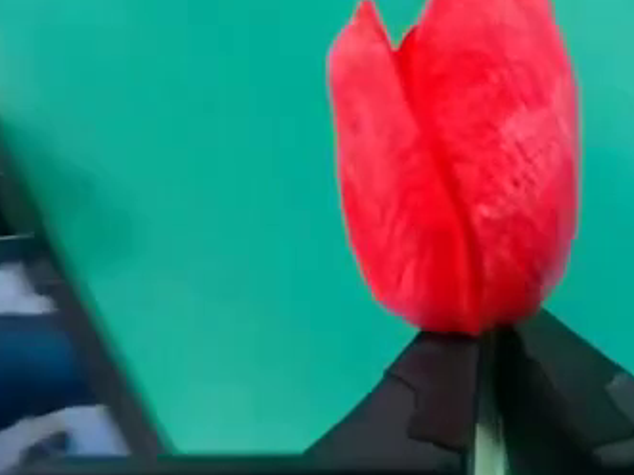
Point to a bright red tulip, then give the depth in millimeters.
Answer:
[462, 159], 80 millimeters

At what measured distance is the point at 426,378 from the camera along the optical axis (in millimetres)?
72

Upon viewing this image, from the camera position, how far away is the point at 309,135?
0.275 m

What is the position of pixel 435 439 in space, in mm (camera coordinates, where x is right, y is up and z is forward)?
(11, -19, 59)

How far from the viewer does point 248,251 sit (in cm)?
29.2

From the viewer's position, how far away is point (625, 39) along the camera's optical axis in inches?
8.33

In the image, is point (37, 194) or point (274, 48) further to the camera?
point (37, 194)

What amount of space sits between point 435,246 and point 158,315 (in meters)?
0.256

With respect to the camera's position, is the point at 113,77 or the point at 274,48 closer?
the point at 274,48

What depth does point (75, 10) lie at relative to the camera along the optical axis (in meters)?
0.337

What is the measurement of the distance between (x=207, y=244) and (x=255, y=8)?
109mm

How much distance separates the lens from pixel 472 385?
0.069 meters

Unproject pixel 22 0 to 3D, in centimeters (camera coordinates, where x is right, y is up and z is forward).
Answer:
(-15.2, 12.4, 35.4)

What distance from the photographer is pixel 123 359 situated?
12.91 inches

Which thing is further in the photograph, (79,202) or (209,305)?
(79,202)

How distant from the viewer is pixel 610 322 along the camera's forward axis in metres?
0.218

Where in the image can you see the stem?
[487,445]

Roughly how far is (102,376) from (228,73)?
0.161 metres

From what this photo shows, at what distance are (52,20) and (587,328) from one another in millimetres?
301
